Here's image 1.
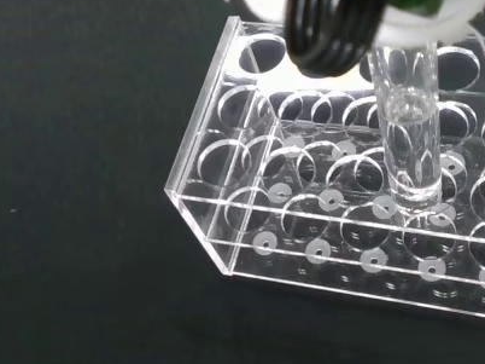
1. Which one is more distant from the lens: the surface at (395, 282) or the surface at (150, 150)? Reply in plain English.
Probably the surface at (150, 150).
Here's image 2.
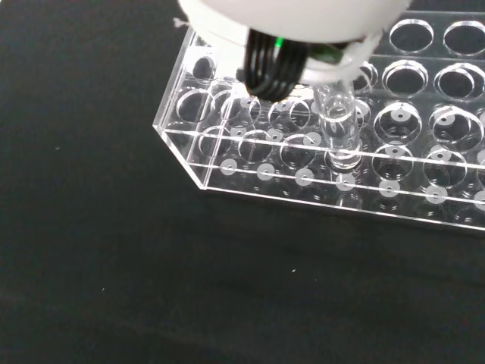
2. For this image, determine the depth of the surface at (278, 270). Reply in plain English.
The camera is 10.2 inches from the surface at (278, 270).
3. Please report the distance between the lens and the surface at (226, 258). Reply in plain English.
Its depth is about 10.6 inches.
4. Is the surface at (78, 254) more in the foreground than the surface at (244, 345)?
no
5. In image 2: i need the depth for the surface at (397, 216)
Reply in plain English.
About 10.0 inches.
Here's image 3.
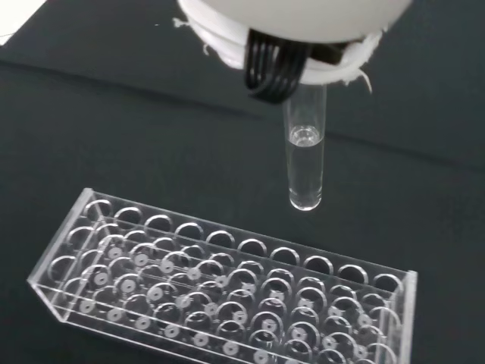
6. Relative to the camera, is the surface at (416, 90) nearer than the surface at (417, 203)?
no
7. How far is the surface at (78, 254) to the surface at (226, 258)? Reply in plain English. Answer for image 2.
approx 3.8 inches
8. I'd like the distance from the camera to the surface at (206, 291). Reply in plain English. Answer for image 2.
The depth is 10.3 inches.
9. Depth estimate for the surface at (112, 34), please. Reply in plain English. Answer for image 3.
Estimated at 23.0 inches.
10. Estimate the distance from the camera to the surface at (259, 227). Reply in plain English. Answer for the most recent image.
Looks like 16.6 inches.
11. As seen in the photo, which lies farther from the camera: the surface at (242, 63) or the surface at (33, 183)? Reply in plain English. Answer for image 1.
Probably the surface at (33, 183).
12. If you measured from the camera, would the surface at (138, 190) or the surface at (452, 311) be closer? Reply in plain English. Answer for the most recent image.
I'd say the surface at (452, 311).
